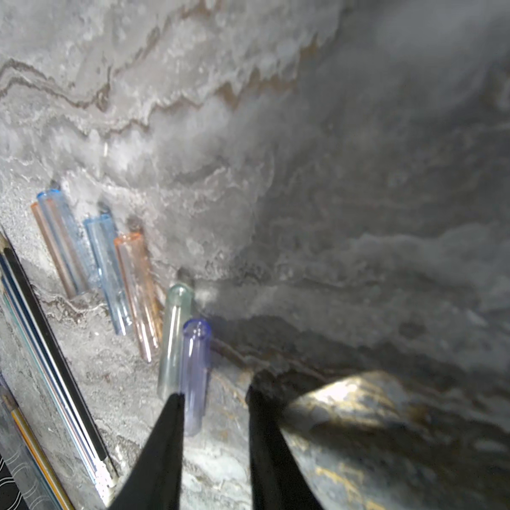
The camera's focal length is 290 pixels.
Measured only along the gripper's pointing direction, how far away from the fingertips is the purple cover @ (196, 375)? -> roughly 1.4 centimeters
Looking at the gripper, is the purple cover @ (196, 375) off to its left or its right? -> left
